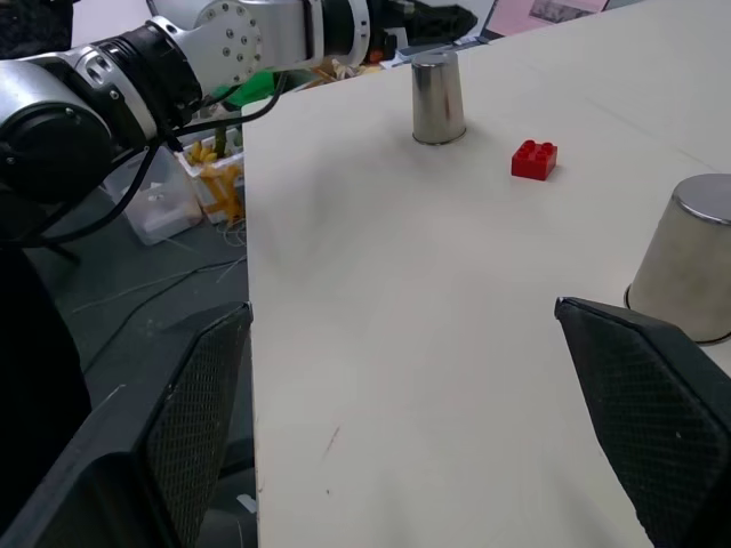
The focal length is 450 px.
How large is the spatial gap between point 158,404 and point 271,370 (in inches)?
9.25

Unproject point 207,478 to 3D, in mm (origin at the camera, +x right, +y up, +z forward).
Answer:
(-25, -34, 74)

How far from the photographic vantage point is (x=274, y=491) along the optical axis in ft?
0.753

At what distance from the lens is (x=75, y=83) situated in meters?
0.273

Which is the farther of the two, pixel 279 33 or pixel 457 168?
pixel 457 168

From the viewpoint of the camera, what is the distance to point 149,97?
0.969ft

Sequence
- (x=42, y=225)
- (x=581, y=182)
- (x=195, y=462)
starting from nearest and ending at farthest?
1. (x=195, y=462)
2. (x=42, y=225)
3. (x=581, y=182)

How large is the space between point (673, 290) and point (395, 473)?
0.183 metres

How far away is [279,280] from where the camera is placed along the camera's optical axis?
0.358 meters

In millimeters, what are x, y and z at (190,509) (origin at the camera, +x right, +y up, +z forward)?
(-25, -36, 67)

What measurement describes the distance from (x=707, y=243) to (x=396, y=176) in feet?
0.875

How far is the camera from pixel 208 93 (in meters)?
0.325

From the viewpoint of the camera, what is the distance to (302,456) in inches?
9.56

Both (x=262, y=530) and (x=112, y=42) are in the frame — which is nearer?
(x=262, y=530)

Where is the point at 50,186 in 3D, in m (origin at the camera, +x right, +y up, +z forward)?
(-0.174, 0.048, 0.255)

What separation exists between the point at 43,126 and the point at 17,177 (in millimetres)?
32

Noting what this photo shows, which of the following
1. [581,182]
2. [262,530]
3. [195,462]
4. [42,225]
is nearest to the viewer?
[195,462]

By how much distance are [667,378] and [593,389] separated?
0.075ft

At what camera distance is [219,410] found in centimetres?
8.1

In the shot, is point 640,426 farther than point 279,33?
No

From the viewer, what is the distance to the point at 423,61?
443 millimetres

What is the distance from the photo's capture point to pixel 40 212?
28.7 centimetres

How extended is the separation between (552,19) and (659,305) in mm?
975
